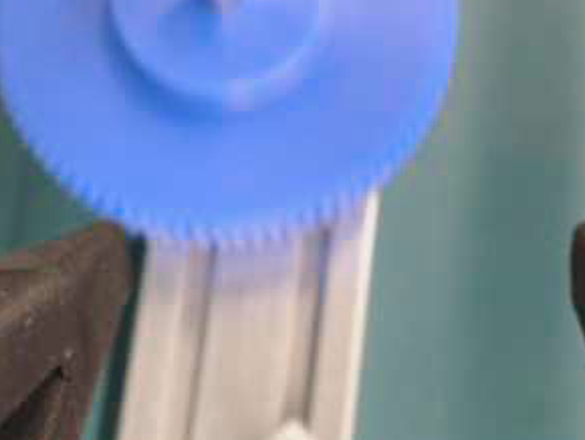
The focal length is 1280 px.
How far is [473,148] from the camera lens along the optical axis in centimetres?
36.0

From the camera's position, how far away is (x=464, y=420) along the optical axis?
0.33m

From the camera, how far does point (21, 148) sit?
36.4 centimetres

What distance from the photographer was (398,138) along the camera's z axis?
12.51 inches

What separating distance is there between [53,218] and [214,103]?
67 mm

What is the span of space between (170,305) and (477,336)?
8.1 centimetres

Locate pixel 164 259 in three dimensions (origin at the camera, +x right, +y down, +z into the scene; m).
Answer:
(-0.033, 0.010, 0.340)

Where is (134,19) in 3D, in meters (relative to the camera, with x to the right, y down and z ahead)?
(-0.038, -0.048, 0.313)

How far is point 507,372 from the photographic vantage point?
1.098 feet

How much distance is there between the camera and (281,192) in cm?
31.5

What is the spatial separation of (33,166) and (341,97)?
0.314ft

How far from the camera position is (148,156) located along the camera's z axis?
31.7cm

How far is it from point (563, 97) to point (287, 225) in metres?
0.10

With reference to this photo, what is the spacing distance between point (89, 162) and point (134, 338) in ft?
0.16

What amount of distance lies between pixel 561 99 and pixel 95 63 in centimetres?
13.3

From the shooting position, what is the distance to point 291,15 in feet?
1.03

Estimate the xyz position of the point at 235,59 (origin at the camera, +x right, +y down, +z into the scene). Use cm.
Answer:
(-1.4, -3.9, 31.0)

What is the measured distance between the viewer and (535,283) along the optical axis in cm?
34.4
